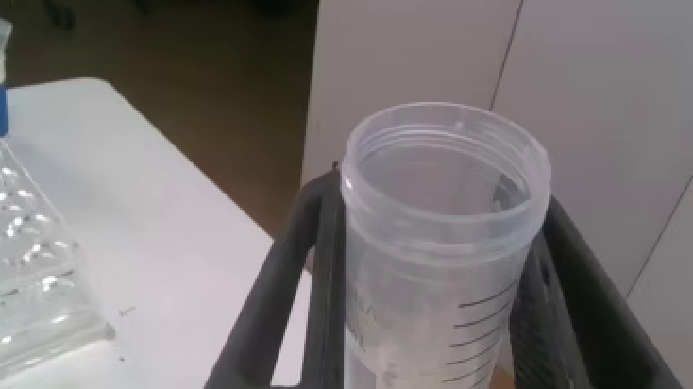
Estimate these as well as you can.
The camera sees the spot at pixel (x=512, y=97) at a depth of 1.179 m.
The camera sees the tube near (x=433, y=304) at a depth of 0.103 m.
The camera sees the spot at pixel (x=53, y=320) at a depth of 0.432 m.
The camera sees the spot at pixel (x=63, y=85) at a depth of 0.781 m.
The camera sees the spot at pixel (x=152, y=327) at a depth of 0.472 m.
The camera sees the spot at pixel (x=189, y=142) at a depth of 2.197 m.
